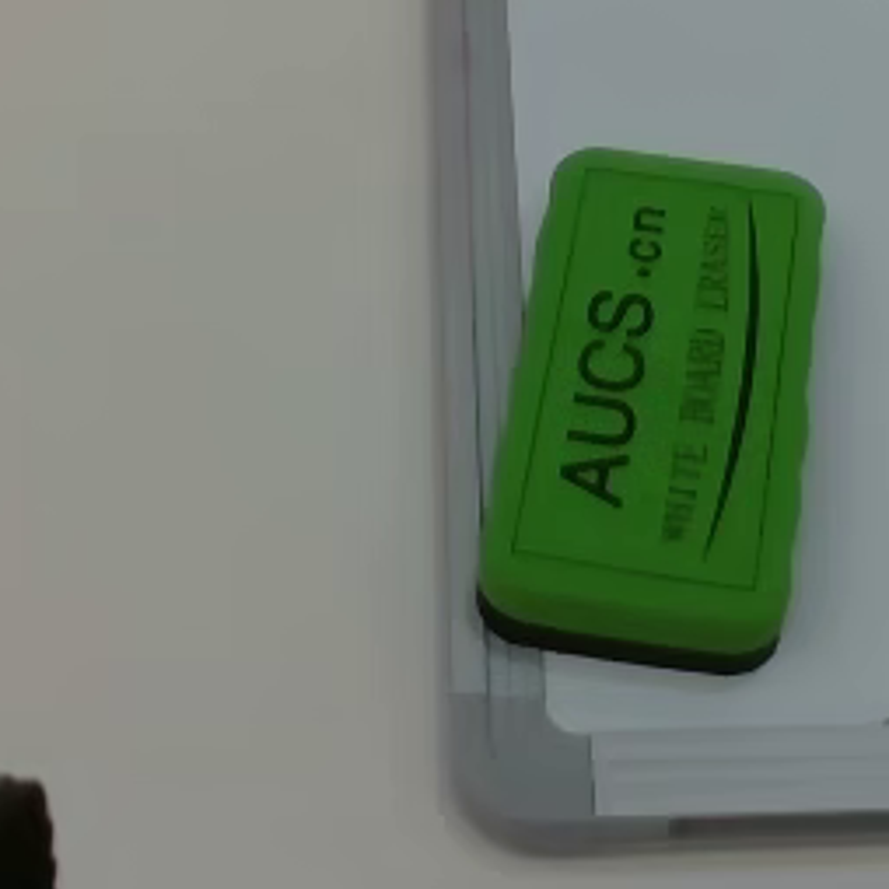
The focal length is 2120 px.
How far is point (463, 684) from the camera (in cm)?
39.6
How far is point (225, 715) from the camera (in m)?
0.39
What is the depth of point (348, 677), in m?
0.40
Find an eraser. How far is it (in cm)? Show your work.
Position in the image: (652, 411)
Edges: (514, 391), (805, 429)
Apparent span = sqrt((805 - 514)^2 + (429 - 391)^2) = 293 px
Physical span ≈ 5.6 cm
Distance = focal length * physical span / apparent span = 2120 * 5.6 / 293 = 40.5 cm
